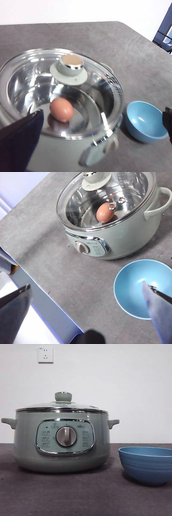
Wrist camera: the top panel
Q: Find the true width of the egg near (61, 108). Measure in inches. Digits only.
A: 2.2
Q: Work out how far the egg near (61, 108) is from the camera's viewpoint. Measure in inches. Digits only.
A: 14.4
